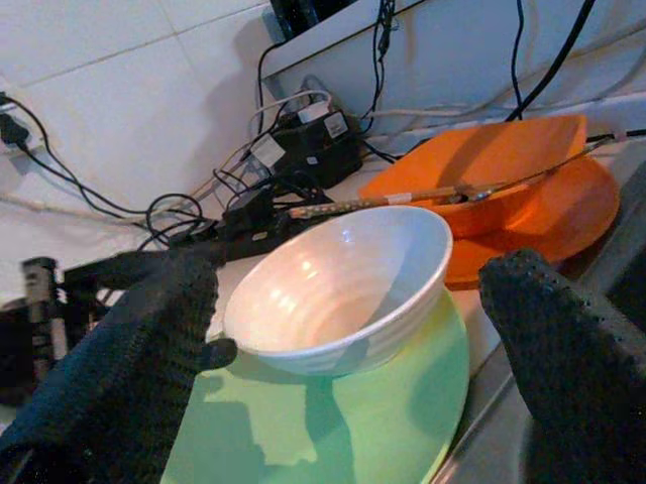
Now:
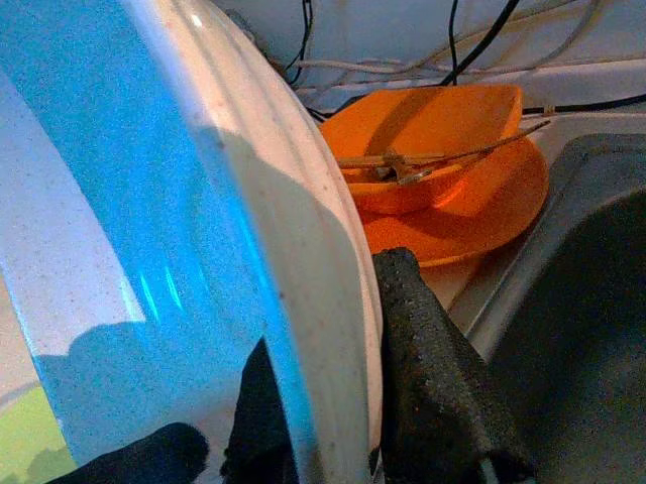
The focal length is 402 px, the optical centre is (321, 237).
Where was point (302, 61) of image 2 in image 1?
[374, 112]
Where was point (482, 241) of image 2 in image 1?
[555, 253]
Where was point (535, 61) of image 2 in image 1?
[600, 91]
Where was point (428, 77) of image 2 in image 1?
[493, 116]
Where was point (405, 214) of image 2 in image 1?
[477, 236]
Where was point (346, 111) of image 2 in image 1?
[416, 152]
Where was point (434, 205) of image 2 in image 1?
[505, 226]
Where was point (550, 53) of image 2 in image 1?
[615, 83]
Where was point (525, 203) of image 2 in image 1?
[596, 217]
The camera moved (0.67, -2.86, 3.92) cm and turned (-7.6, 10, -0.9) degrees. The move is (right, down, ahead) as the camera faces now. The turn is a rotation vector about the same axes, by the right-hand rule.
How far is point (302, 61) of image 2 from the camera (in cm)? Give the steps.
In image 1: (374, 112)
Lens distortion: small
Without the rotation = (374, 112) rotated by (7.6, -10, 0.9) degrees = (307, 52)
Shift in y = 52 − 61 = -9 px, too small to triangulate
Depth by eye ≈ 57.9 cm
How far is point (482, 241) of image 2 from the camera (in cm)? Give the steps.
In image 1: (555, 253)
Lens distortion: small
Without the rotation = (555, 253) rotated by (7.6, -10, 0.9) degrees = (470, 203)
Shift in y = 203 − 241 = -38 px
Pixels from centre = 203 − 237 = -34 px
Depth = (focal length × move down − pixels from centre × move ahead) ÷ shift = (402 × (-2.86) − (-34) × 3.92) ÷ (-38) = (-1149.72 − (-133.28)) ÷ (-38) = -1016.44 ÷ (-38) = 26.7 cm
